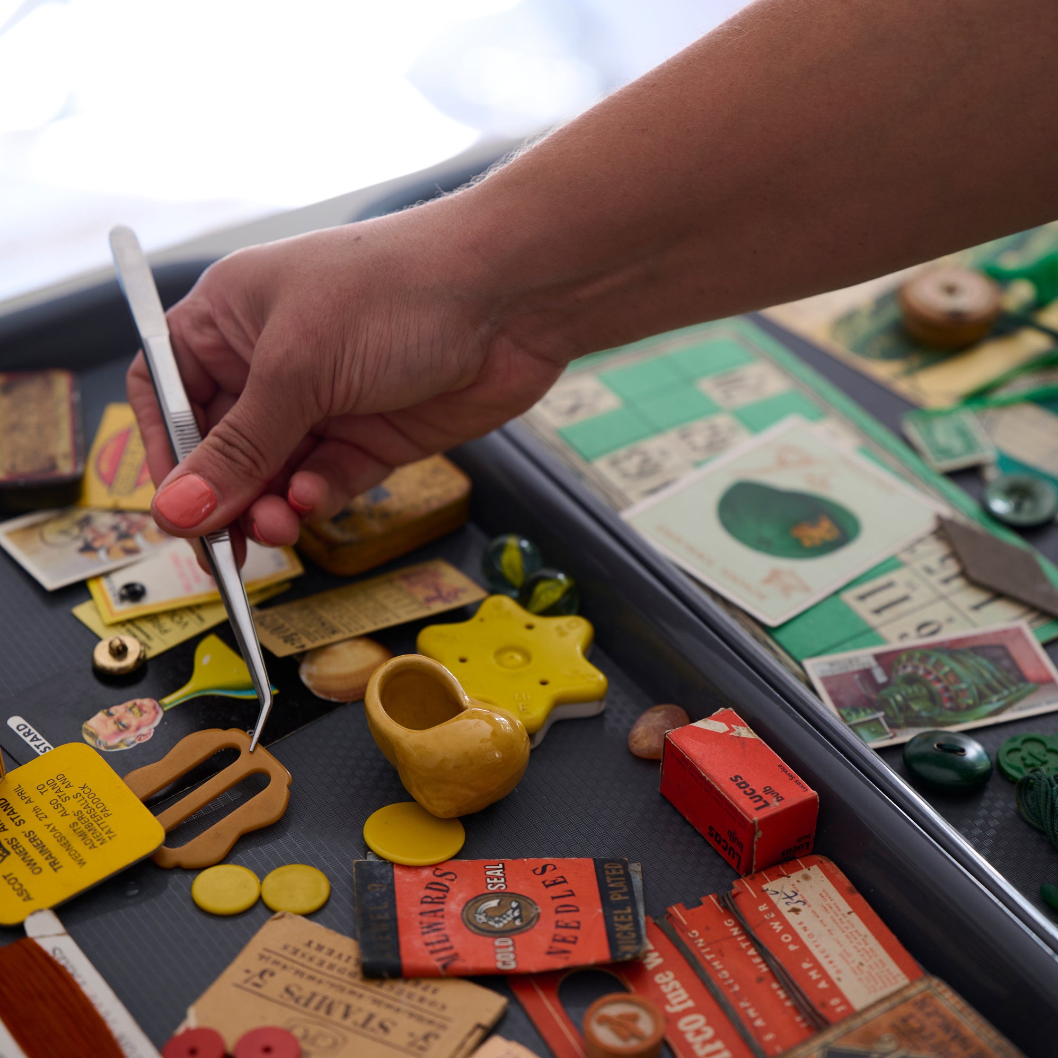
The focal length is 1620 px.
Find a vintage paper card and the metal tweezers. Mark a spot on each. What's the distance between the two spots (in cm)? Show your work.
Vintage paper card: at (783, 520), depth ≈ 47.3 cm
Metal tweezers: at (182, 447), depth ≈ 41.3 cm
Offset in the image plane ≈ 16.4 cm
Depth offset = 47.3 − 41.3 = 6.0 cm
Straight-line distance = √(offset in the image plane² + depth offset²) = √(16.4² + 6.0²) = 17.5 cm
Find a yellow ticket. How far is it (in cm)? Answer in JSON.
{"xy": [366, 607], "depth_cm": 41.9}
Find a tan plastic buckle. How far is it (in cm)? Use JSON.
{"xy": [210, 792], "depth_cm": 36.8}
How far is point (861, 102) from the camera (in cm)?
37.4
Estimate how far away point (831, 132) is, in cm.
37.9
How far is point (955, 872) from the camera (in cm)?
34.5
